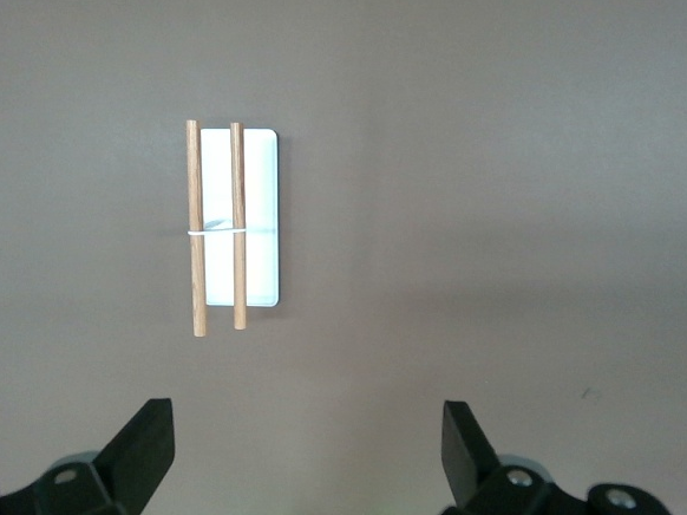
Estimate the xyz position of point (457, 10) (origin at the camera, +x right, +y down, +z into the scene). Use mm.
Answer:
(146, -317, 583)

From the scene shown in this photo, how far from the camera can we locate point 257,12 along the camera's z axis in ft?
1.920

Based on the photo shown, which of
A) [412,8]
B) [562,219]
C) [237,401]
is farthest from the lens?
[237,401]

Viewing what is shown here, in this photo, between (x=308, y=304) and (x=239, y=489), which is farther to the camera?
(x=239, y=489)

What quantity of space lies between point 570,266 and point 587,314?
7.5cm

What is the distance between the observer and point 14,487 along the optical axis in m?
0.697

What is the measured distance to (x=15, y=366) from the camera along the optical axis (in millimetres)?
665

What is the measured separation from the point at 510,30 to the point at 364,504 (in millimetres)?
704

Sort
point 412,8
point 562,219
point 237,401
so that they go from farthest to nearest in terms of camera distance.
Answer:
point 237,401 → point 562,219 → point 412,8

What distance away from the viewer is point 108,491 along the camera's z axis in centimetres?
11.0

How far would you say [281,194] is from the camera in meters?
0.622

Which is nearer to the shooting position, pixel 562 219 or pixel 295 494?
pixel 562 219

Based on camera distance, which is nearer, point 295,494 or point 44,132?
point 44,132

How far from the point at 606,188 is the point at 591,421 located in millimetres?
338

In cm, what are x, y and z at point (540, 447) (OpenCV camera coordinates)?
(29.1, 28.1, 67.9)

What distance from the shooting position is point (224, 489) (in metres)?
0.695

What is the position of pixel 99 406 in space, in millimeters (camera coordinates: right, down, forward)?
(-365, 224, 675)

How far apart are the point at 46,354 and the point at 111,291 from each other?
14.3cm

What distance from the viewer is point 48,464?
2.264 ft

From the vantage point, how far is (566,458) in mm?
682

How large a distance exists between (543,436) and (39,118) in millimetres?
843

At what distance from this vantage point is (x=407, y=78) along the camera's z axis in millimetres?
597

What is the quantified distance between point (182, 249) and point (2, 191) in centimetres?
26.2
